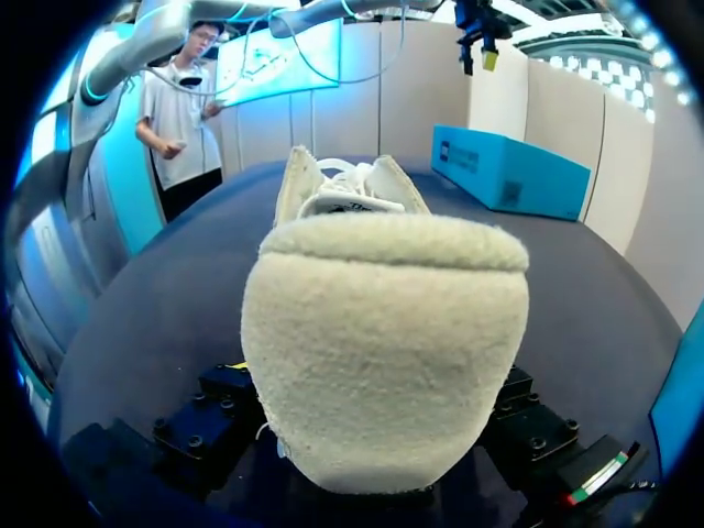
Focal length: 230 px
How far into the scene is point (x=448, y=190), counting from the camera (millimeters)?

~453 millimeters.

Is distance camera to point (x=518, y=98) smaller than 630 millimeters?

Nope.

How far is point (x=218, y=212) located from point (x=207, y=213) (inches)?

~1.2 inches.

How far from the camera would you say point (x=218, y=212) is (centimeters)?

~36.3 centimeters.

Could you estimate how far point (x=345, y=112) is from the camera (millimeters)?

~1530 millimeters.

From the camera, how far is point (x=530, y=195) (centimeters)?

~35.0 centimeters.

